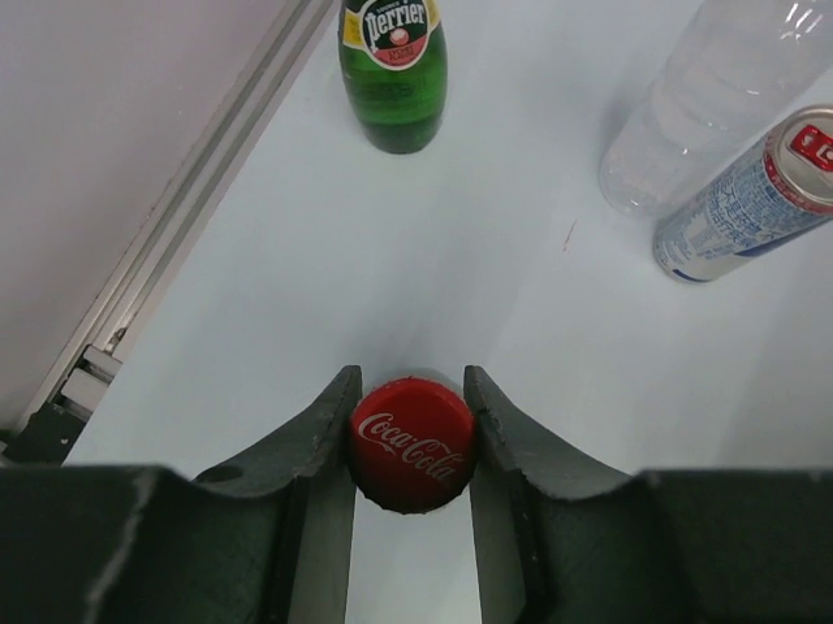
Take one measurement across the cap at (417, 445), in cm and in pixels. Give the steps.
Real span ≈ 2.1 cm
Endpoints: (350, 445), (474, 445)
Span in pixels = 474 - 350 = 124 px
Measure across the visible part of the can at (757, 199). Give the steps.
Real span ≈ 4.8 cm
Endpoints: (730, 167), (791, 239)
Span in pixels = √((791 - 730)² + (239 - 167)²) = 94 px
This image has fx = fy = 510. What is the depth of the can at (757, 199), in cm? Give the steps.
Distance from the camera = focal length × real span / span in pixels = 510 × 4.8 / 94 = 26.0 cm
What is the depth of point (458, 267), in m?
0.364
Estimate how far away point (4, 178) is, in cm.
30.3
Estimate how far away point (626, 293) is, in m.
0.356
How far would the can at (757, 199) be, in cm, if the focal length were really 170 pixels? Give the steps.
Distance from the camera = focal length × real span / span in pixels = 170 × 4.8 / 94 = 8.7 cm
